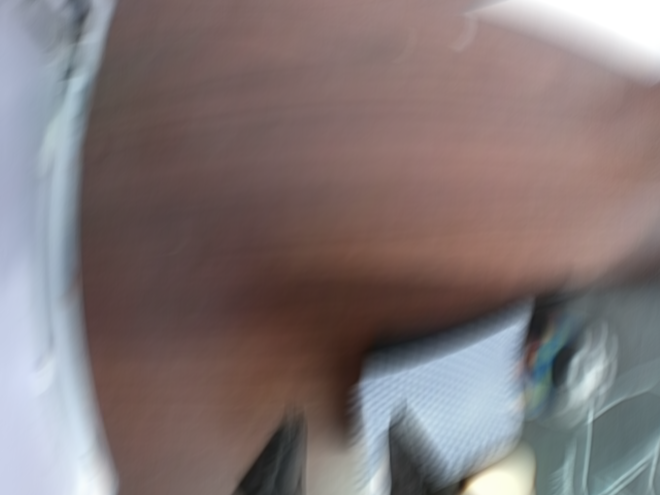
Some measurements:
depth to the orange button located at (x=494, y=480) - 14 cm
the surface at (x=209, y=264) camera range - 13 cm
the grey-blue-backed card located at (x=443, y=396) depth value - 12 cm
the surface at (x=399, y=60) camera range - 15 cm
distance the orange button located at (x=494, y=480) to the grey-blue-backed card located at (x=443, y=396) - 7 cm
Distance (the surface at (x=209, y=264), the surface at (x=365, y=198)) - 7 cm
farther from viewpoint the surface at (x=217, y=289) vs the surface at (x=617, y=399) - the surface at (x=617, y=399)
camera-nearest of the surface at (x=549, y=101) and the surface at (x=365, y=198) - the surface at (x=365, y=198)
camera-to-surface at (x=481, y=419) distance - 13 cm
